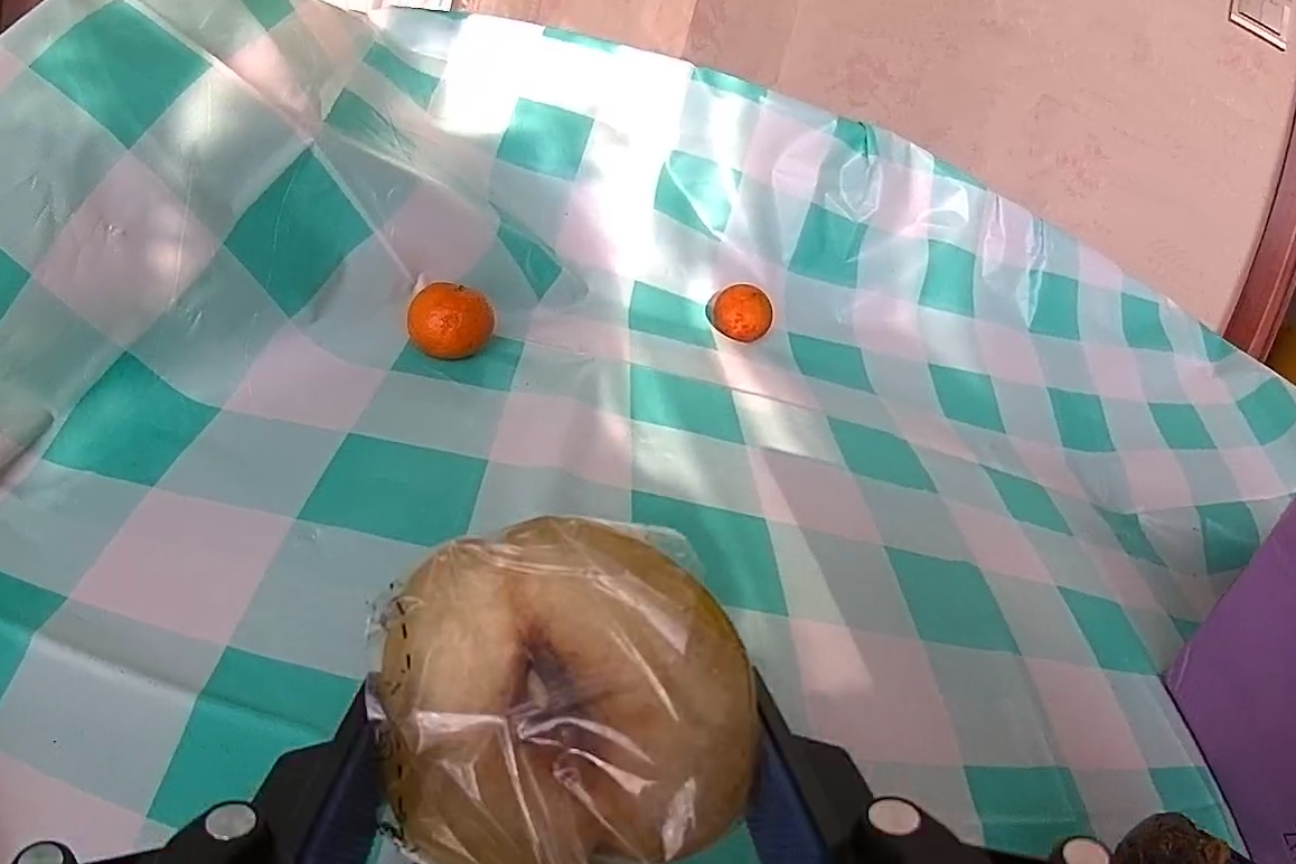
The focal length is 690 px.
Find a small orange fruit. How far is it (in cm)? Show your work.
Pixel: (447, 317)
Opposite edges: (406, 321), (495, 321)
Apparent size = 495 - 406 = 89 px
Real size: about 4.2 cm
Distance = focal length * real size / apparent size = 690 * 4.2 / 89 = 32.6 cm
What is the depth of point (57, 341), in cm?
19.1
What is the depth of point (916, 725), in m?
0.20
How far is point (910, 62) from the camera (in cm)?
75.1
